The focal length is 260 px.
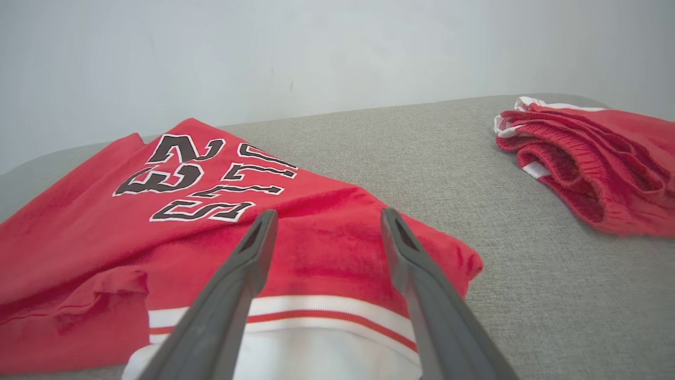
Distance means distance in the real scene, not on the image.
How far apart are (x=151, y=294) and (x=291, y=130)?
0.262 meters

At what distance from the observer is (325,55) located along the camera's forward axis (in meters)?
0.498

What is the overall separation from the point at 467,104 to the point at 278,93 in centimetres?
37.9

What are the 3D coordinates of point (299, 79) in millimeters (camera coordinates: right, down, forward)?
(-78, -266, 531)

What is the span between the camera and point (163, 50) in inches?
19.87

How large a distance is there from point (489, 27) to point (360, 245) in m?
0.544

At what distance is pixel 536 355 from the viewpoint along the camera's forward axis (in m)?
0.122

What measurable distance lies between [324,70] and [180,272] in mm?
493

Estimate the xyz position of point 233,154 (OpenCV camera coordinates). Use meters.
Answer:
(-0.096, -0.049, 0.235)

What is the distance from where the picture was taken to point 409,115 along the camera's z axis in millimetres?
343

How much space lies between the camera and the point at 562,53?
0.470 m

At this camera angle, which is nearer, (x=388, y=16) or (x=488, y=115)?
(x=488, y=115)

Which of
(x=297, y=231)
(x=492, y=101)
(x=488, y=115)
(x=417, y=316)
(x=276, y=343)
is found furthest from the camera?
(x=492, y=101)

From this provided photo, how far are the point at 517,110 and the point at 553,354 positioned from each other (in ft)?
0.735

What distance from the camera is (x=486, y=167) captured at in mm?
228

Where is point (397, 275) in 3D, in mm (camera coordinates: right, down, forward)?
(20, 23, 86)

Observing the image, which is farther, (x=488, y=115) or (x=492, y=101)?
(x=492, y=101)

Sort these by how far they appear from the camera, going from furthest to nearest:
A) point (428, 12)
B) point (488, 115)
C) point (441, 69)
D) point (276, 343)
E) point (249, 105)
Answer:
1. point (249, 105)
2. point (441, 69)
3. point (428, 12)
4. point (488, 115)
5. point (276, 343)

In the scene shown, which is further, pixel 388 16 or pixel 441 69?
pixel 441 69

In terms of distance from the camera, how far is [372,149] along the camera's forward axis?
27.2 cm

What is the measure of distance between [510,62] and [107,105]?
88.7 centimetres

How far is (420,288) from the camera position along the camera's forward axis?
0.073 m

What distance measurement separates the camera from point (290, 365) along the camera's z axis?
0.121 metres
